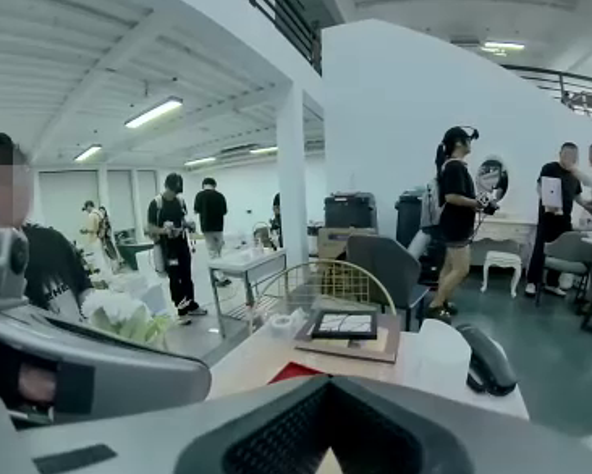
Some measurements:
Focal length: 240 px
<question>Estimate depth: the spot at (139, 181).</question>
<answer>518.8 centimeters</answer>
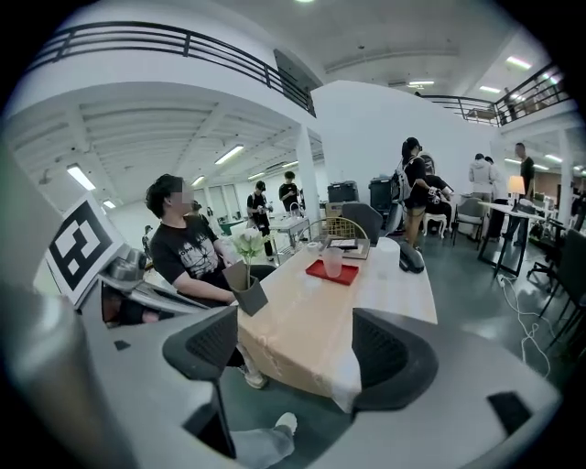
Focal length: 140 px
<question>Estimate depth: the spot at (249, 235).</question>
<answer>46.2 centimeters</answer>
